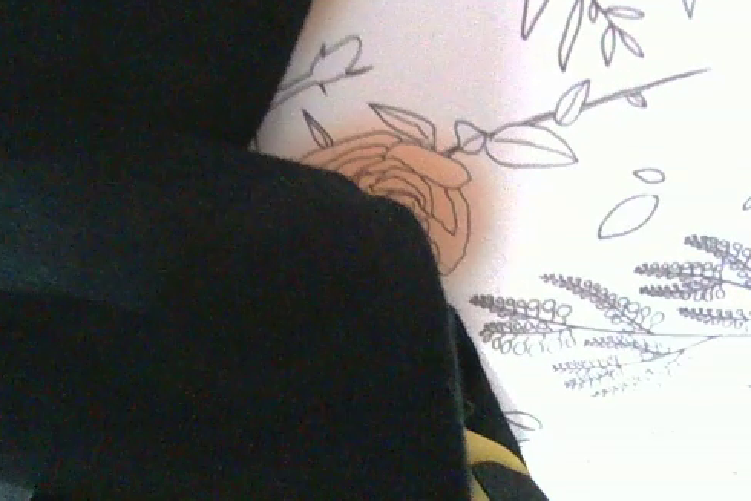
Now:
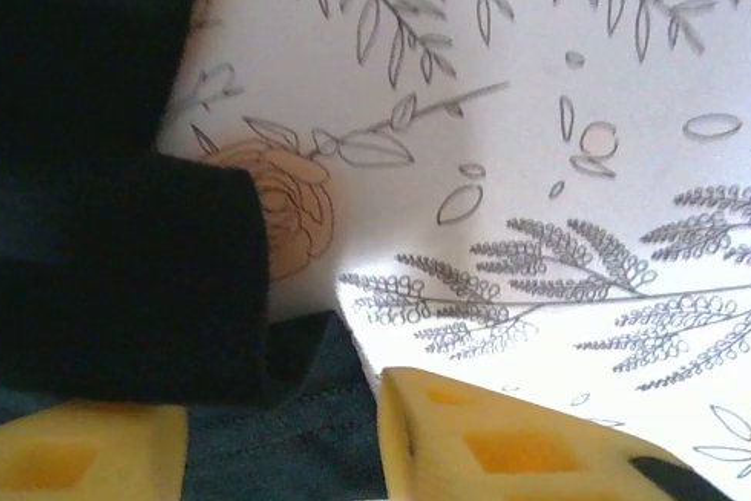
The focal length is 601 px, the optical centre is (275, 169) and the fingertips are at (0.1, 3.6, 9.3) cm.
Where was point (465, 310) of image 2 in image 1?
[618, 340]
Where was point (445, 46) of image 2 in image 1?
[634, 20]
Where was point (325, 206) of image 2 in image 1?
[461, 214]
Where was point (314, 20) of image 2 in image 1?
out of view
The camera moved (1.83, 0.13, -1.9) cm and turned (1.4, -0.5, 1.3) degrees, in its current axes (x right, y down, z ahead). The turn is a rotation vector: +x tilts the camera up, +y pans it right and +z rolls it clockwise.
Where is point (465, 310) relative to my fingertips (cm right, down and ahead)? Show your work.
Match in image 1: (618, 340)
Lens distortion: small
With the camera's turn undone = (618, 340) rotated by (-1.4, 0.5, -1.3) degrees = (631, 349)
Parallax in x = 631 - 465 = 166 px
Pixels from centre = 631 - 275 = 356 px
Depth = (focal length * move right - pixels from centre * move ahead) / parallax = (601 * 1.83 - 356 * (-1.9)) / 166 = (1099.83 - (-676.4)) / 166 = 1776.23 / 166 = 10.7 cm
Right of the camera = (x - centre x) * depth / focal length = (465 - 275) * 10.7 / 601 = 3.4 cm
Down from the camera = (y - centre y) * depth / focal length = (310 - 169) * 10.7 / 601 = 2.5 cm
Offset = (right, down, depth) - fingertips = (3.4, 2.5, 10.7) - (0.1, 3.6, 9.3) = (3.3, -1.1, 1.4) cm
Between the fingers? no
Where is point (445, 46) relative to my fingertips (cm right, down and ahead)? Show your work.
Match in image 1: (634, 20)
Lens distortion: small
With the camera's turn undone = (634, 20) rotated by (-1.4, 0.5, -1.3) degrees = (636, 27)
Parallax in x = 636 - 445 = 191 px
Pixels from centre = 636 - 275 = 361 px
Depth = (focal length * move right - pixels from centre * move ahead) / parallax = (601 * 1.83 - 361 * (-1.9)) / 191 = (1099.83 - (-685.9)) / 191 = 1785.73 / 191 = 9.3 cm
Right of the camera = (x - centre x) * depth / focal length = (445 - 275) * 9.3 / 601 = 2.6 cm
Down from the camera = (y - centre y) * depth / focal length = (46 - 169) * 9.3 / 601 = -1.9 cm
Offset = (right, down, depth) - fingertips = (2.6, -1.9, 9.3) - (0.1, 3.6, 9.3) = (2.5, -5.5, 0.0) cm
Between the fingers? no
